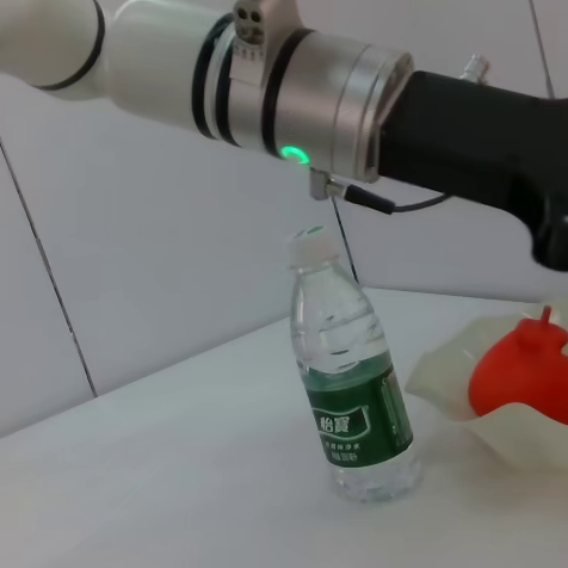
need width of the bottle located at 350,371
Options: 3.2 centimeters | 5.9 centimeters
5.9 centimeters
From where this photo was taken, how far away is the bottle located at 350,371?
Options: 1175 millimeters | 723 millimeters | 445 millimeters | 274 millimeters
445 millimeters
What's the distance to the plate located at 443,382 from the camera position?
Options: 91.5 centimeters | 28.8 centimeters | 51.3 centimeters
51.3 centimeters
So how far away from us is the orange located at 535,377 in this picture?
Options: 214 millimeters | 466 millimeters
466 millimeters
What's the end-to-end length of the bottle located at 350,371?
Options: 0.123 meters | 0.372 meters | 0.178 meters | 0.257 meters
0.178 meters
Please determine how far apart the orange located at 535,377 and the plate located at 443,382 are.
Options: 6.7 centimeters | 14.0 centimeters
6.7 centimeters
